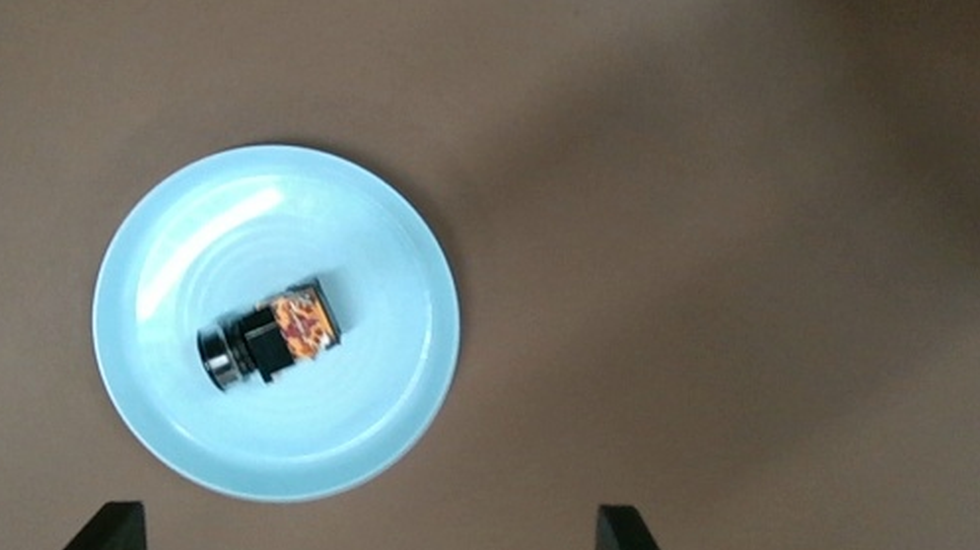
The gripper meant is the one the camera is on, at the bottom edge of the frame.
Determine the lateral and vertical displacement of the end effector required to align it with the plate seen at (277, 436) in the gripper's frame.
6.7 cm to the left, then 5.6 cm down
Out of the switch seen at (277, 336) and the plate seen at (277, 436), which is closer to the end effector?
switch
